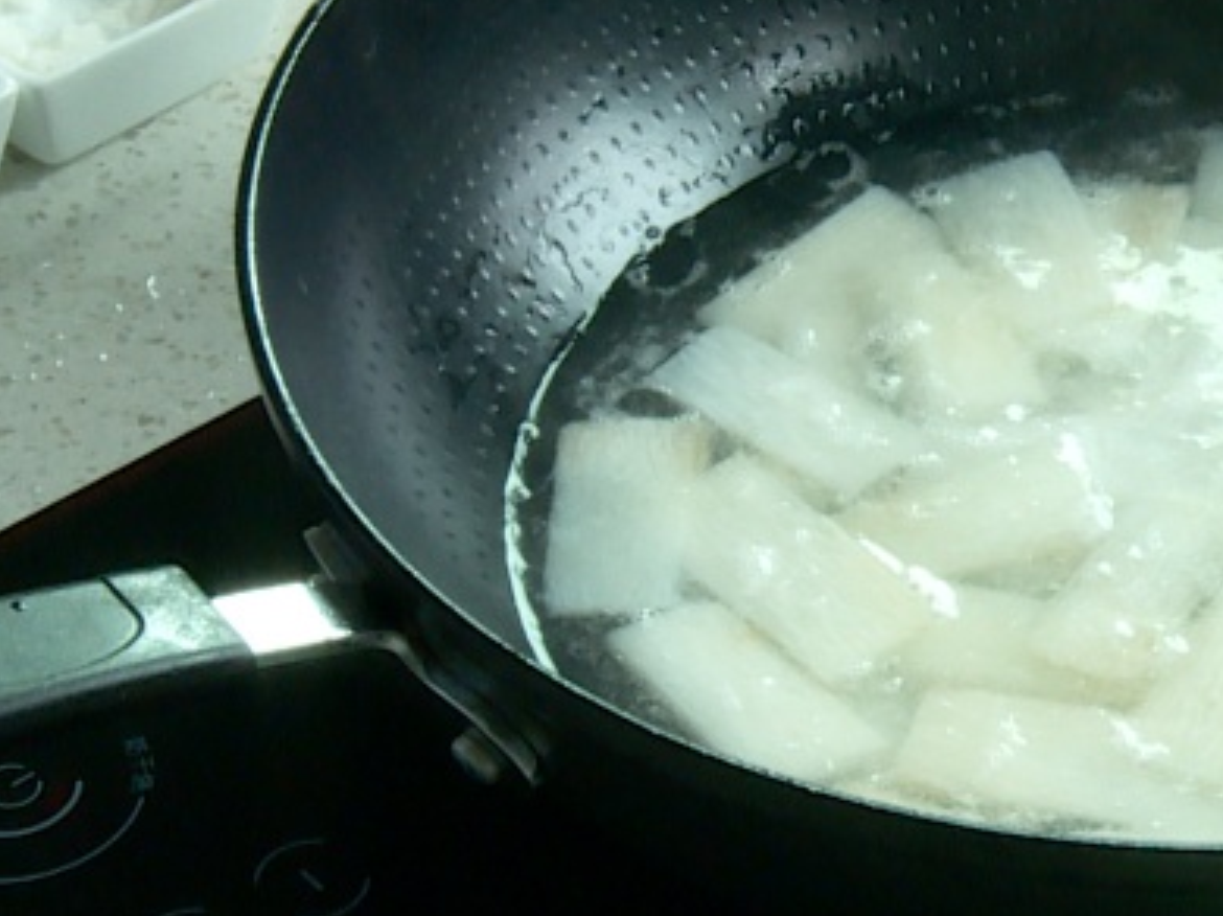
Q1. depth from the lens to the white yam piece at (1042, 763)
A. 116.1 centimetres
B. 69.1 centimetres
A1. B

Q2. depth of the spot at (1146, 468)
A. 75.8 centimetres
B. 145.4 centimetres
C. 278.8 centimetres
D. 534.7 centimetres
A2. A

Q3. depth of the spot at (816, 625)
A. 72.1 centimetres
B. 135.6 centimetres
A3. A

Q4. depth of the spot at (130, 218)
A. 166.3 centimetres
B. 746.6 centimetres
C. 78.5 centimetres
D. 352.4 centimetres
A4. C

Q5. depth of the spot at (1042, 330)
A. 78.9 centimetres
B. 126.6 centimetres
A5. A

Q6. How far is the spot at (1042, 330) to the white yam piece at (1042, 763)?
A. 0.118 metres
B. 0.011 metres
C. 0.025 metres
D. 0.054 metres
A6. A

